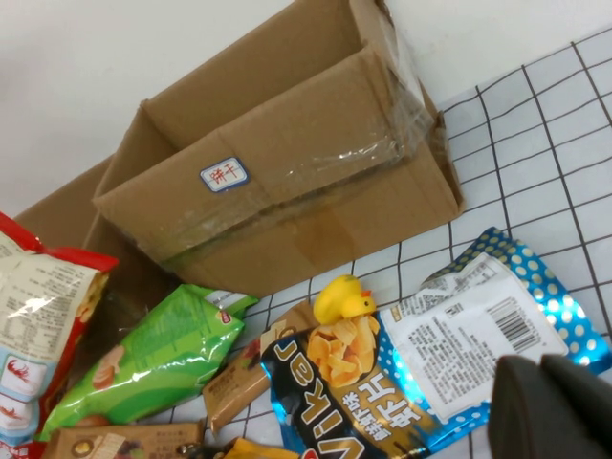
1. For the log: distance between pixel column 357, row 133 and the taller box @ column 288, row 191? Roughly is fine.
roughly 8 cm
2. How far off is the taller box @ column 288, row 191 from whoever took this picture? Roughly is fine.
Around 49 cm.
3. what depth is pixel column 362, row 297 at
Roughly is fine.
Around 49 cm.
